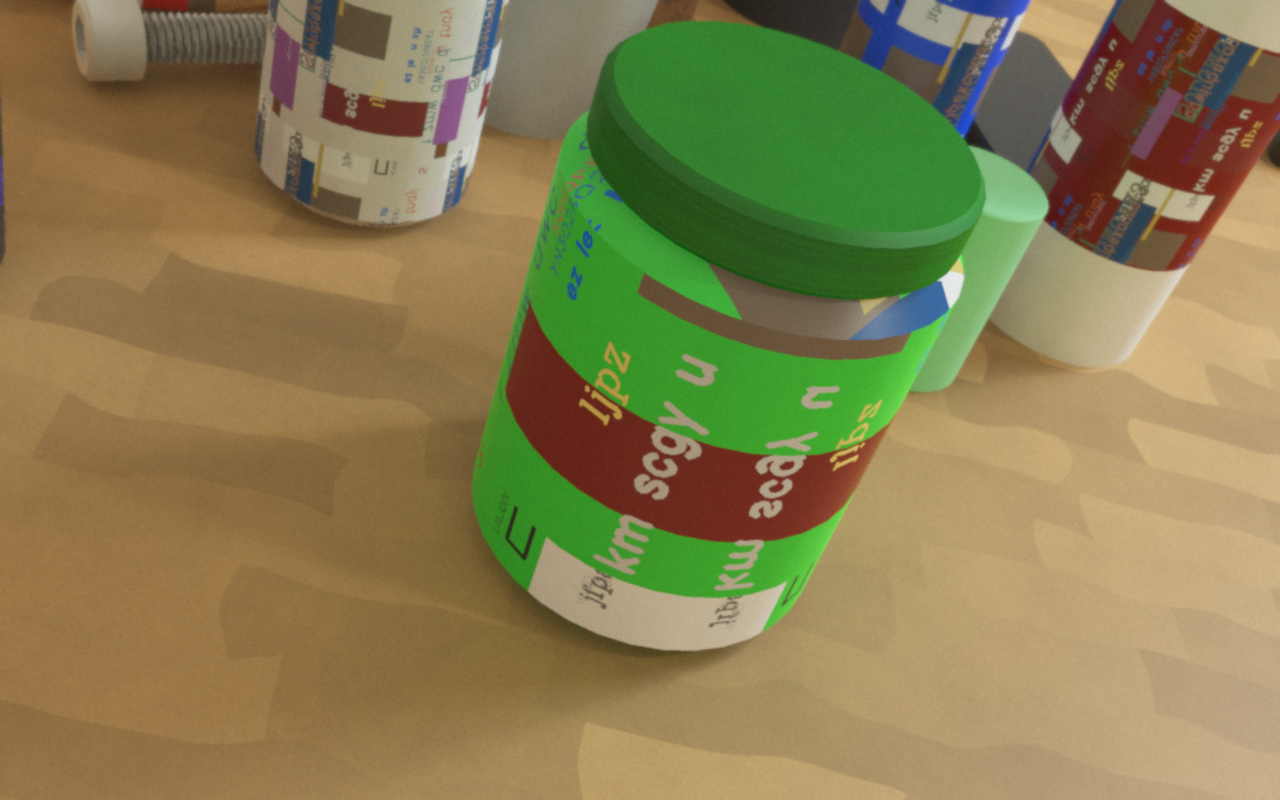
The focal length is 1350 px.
how far is it the jar at pixel 717,329 to the bolt at pixel 161,38 about 0.252 metres
distance from camera to the jar at pixel 717,329? about 0.239 metres
At what distance from the camera does the bolt at pixel 161,38 appear? about 0.409 metres
